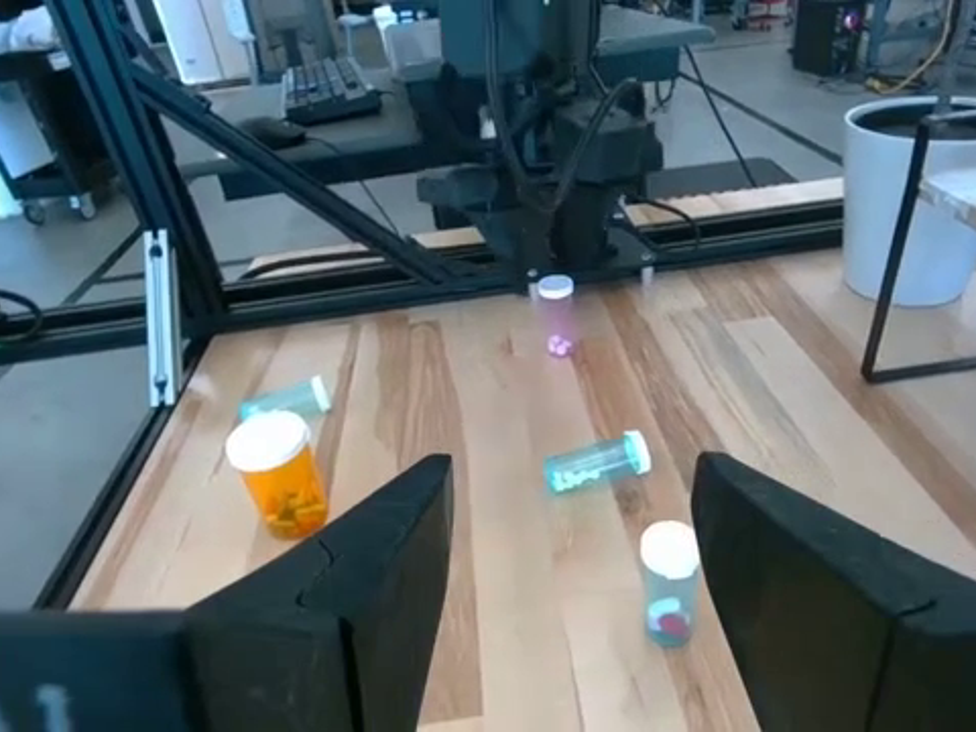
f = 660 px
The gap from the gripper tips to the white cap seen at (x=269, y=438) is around 30.7 centimetres.
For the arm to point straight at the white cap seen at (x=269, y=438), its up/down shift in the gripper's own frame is 11.3 centimetres down.
